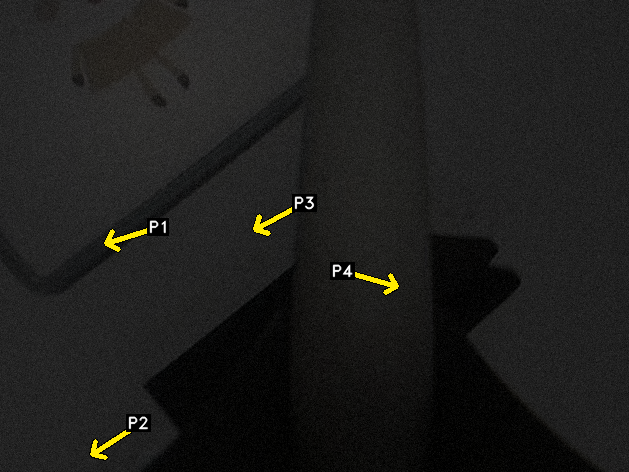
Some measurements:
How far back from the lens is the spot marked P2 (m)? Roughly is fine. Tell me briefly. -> 0.36 metres, roughly.
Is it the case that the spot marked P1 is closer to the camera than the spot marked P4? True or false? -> False
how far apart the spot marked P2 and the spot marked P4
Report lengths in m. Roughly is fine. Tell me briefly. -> roughly 0.31 metres
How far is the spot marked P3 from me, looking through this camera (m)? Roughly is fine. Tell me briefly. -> Maybe 0.37 metres.
